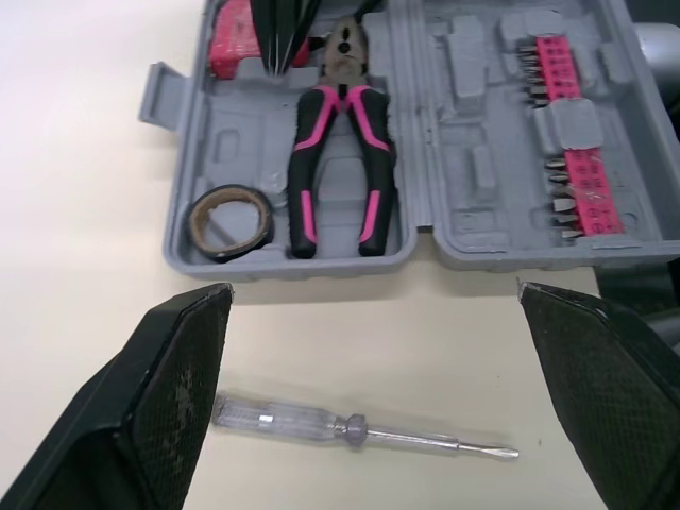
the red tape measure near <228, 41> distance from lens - 9.8 inches
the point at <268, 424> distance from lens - 7.2 inches
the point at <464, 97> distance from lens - 8.8 inches
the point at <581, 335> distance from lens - 3.0 inches
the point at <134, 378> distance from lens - 2.4 inches
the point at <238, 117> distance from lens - 9.6 inches
